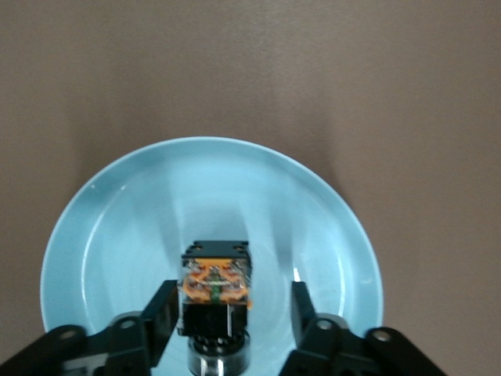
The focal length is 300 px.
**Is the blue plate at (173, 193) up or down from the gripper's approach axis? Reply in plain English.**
In the gripper frame, pointing straight at the blue plate at (173, 193) requires the gripper to move up.

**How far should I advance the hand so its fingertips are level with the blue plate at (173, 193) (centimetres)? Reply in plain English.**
In the pointing direction, the distance still to close between the jaws and the blue plate at (173, 193) is 1.2 centimetres.

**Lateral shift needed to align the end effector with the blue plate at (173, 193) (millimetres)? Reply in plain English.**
Compared with the fingertips, the blue plate at (173, 193) sits off to the side by 35 millimetres left.

